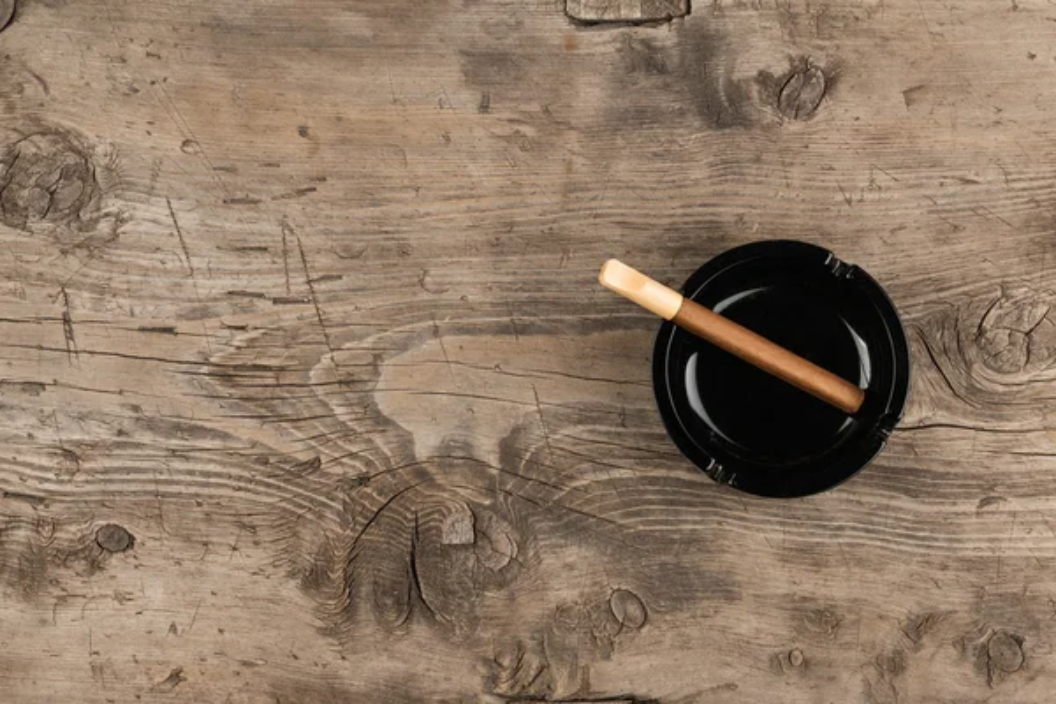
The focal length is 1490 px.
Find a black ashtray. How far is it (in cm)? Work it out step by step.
Position in the image: (768, 405)
Endpoints: (720, 483), (843, 263)
Size in the image = √((843 − 720)² + (483 − 263)²) = 252 px
Actual size ≈ 10.1 cm
Distance from the camera = focal length × actual size / size in the image = 1490 × 10.1 / 252 = 59.7 cm
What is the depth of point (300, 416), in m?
0.623
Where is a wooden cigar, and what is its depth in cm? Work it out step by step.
Position in the image: (729, 337)
Endpoints: (602, 270), (859, 403)
Size in the image = √((859 − 602)² + (403 − 270)²) = 289 px
Actual size ≈ 10.9 cm
Distance from the camera = focal length × actual size / size in the image = 1490 × 10.9 / 289 = 56.2 cm
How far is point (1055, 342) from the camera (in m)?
0.610
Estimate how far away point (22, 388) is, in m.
0.627
